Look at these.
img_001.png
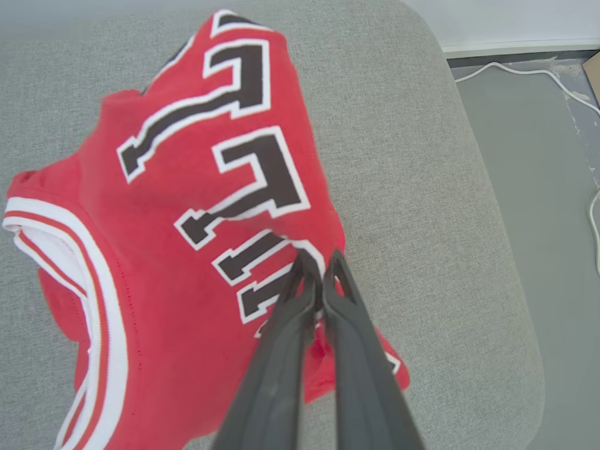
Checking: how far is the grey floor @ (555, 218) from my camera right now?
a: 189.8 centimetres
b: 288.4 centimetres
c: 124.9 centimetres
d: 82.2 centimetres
d: 82.2 centimetres
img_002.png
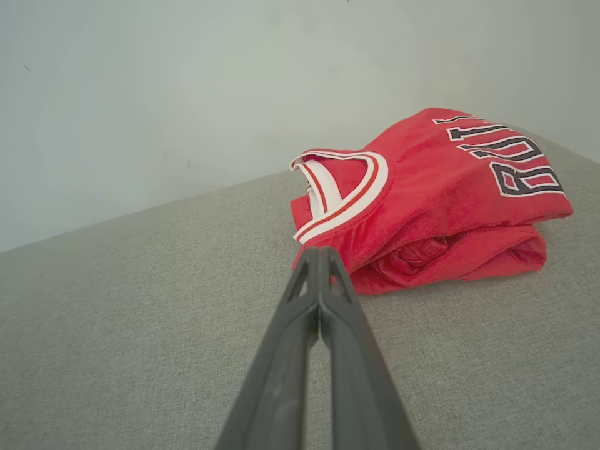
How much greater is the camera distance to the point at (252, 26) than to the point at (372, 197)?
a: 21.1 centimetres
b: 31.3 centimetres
b: 31.3 centimetres
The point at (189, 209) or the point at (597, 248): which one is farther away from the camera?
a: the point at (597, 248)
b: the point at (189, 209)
b: the point at (189, 209)
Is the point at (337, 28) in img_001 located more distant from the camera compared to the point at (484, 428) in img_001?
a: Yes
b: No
a: Yes
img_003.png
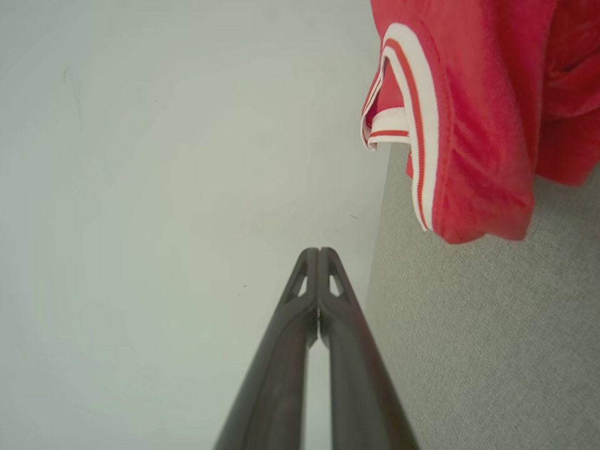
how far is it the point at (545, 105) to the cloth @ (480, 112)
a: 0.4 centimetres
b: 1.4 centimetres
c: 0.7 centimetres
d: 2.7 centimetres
d: 2.7 centimetres
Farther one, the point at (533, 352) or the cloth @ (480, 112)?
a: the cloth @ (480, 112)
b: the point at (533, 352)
b: the point at (533, 352)
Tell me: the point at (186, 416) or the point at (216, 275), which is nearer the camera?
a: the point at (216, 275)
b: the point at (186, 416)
a: the point at (216, 275)
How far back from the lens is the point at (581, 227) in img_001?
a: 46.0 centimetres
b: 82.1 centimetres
b: 82.1 centimetres
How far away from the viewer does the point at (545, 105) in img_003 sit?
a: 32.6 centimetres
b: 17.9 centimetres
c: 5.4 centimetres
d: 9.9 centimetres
d: 9.9 centimetres
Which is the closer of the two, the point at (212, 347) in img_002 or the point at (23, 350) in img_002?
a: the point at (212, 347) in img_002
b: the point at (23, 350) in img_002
a: the point at (212, 347) in img_002
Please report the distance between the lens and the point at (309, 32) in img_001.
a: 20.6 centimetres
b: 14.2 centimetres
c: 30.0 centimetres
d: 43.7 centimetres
c: 30.0 centimetres
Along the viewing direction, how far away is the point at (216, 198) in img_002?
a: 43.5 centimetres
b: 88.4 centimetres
a: 43.5 centimetres
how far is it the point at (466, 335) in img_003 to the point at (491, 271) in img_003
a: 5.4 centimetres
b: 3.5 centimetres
a: 5.4 centimetres
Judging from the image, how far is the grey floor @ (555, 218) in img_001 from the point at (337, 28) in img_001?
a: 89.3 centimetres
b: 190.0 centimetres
a: 89.3 centimetres
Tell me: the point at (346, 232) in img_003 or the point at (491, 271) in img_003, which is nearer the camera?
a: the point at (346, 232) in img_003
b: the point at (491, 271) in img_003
b: the point at (491, 271) in img_003
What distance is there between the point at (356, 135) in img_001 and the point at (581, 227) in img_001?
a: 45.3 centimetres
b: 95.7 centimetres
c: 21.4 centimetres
b: 95.7 centimetres
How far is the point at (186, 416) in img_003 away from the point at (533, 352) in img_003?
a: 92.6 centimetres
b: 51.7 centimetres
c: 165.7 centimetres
a: 92.6 centimetres
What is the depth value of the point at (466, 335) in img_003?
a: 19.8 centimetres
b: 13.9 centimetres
a: 19.8 centimetres
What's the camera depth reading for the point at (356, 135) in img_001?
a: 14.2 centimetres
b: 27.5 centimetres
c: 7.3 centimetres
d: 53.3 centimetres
b: 27.5 centimetres
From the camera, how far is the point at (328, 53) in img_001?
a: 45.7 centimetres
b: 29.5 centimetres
b: 29.5 centimetres
